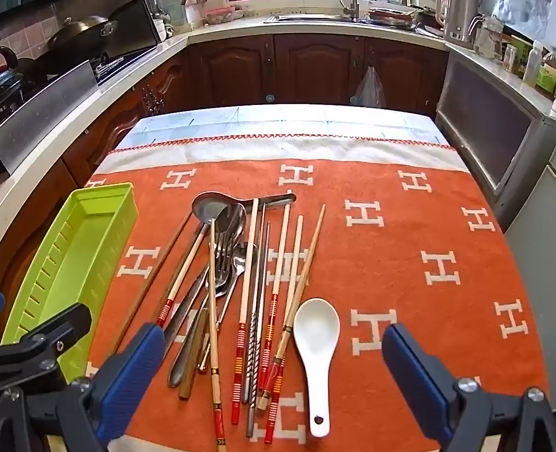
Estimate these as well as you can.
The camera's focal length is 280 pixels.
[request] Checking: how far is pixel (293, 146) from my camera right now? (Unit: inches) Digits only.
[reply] 17.0
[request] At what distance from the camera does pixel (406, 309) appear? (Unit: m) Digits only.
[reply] 0.245
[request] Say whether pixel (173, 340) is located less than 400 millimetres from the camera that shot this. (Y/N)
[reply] Y
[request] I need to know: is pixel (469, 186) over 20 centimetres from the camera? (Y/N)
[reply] Y
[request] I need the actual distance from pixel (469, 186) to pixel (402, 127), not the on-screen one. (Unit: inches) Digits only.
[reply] 7.4
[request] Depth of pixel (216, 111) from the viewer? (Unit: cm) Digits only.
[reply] 55.5
